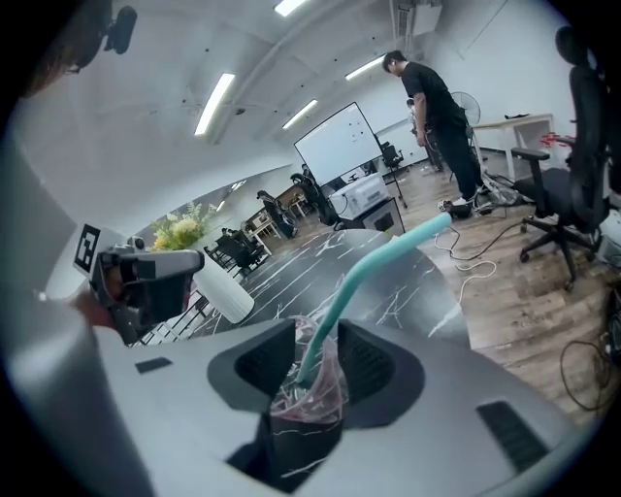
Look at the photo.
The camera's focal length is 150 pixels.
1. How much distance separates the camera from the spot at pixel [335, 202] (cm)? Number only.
125.7
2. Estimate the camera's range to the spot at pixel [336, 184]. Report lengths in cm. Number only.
328.7
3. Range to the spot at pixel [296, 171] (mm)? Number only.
5131
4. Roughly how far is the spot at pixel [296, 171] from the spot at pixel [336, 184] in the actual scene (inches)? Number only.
102.4
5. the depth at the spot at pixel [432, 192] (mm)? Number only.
1889
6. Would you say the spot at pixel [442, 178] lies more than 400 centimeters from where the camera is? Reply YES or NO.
NO
